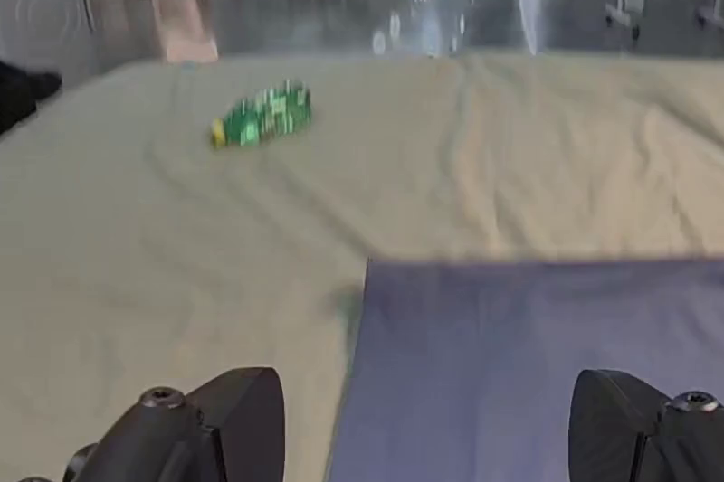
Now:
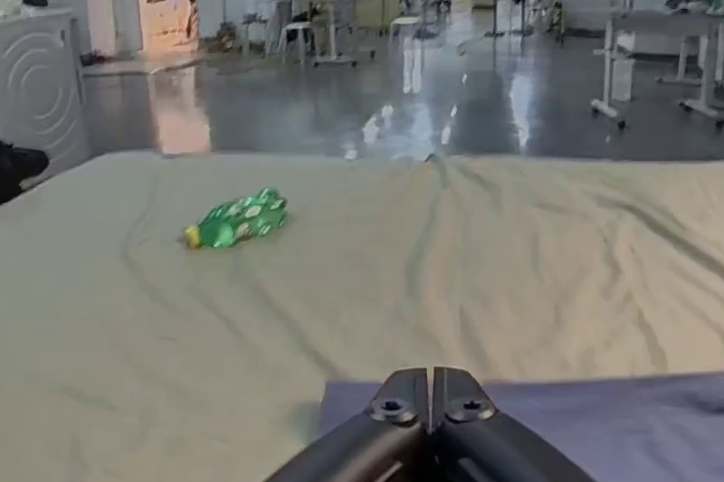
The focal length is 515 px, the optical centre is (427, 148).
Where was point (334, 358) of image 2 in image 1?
[372, 241]
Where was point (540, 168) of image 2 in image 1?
[564, 61]
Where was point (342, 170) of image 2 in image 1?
[364, 65]
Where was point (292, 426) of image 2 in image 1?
[335, 308]
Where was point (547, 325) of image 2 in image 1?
[583, 206]
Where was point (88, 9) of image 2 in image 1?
out of view
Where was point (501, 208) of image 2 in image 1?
[528, 98]
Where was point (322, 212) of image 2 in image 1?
[347, 104]
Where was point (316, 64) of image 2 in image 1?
out of view
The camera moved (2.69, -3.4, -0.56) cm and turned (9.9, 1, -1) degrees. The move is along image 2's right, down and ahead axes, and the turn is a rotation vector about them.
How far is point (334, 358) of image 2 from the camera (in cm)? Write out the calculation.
Same point in image 1: (372, 241)
Lens distortion: too large to triangulate
Estimated depth ≈ 47.9 cm
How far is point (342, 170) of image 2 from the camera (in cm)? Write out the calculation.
Same point in image 1: (364, 65)
Lens distortion: small
With the camera's turn undone = (364, 65) rotated by (-9.9, -1, 1) degrees = (356, 153)
Disparity in y = 153 - 170 = -17 px
Pixels from centre = 153 - 148 = 5 px
Depth = (focal length · move down - pixels from centre · move ahead) / disparity = (515 · (-3.4) - 5 · (-0.56)) / (-17) = (-1751 - (-2.8)) / (-17) = -1748.2 / (-17) = 102.8 cm
